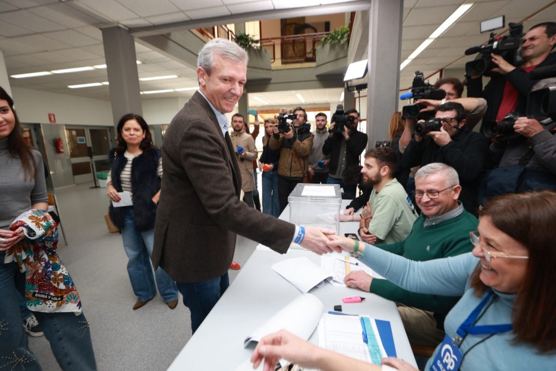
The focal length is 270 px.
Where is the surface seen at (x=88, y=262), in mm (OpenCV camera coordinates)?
(-2092, 850, 2945)

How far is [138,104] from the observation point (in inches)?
159

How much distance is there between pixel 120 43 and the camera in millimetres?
3664

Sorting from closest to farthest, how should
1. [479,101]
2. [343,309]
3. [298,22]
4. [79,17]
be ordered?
[343,309] → [479,101] → [79,17] → [298,22]

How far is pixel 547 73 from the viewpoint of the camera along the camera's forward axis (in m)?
1.29

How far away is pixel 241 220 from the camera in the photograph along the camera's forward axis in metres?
0.92

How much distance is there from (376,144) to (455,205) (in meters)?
1.67

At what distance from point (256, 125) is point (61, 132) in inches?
272

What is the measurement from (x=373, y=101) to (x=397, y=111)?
28cm

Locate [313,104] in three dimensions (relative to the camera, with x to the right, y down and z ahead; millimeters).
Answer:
(1783, -4082, 13391)

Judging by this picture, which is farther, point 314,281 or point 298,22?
point 298,22

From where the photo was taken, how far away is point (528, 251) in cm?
65

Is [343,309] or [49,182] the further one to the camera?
[49,182]

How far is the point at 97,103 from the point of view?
923cm

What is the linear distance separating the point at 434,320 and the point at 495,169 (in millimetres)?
875

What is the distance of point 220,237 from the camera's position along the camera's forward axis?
3.46ft

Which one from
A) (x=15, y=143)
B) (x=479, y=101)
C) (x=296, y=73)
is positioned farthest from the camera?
(x=296, y=73)

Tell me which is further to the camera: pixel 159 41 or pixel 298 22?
pixel 298 22

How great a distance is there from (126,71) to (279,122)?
8.04ft

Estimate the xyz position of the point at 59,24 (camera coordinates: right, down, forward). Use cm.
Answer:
(-287, -212, 351)

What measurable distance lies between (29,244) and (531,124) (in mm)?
2436

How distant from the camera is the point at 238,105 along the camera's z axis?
8562 mm

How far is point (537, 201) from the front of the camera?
0.66m
